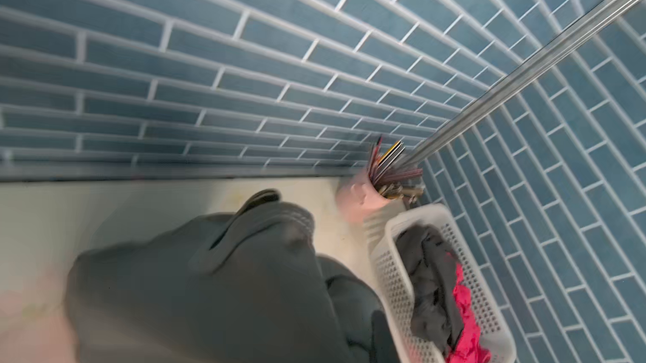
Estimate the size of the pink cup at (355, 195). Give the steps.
True size ≈ 8.1 cm
Edges: (346, 183), (370, 214)
Size in the image = √((370 - 346)² + (214 - 183)²) = 39 px
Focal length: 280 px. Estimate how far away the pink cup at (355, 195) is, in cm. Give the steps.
Distance = focal length · true size / size in the image = 280 · 8.1 / 39 = 58.2 cm
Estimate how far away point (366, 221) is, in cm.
70.3
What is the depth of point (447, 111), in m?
0.726
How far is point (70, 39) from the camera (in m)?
0.268
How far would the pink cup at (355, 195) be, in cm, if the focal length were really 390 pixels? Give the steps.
Distance = focal length · true size / size in the image = 390 · 8.1 / 39 = 81.0 cm
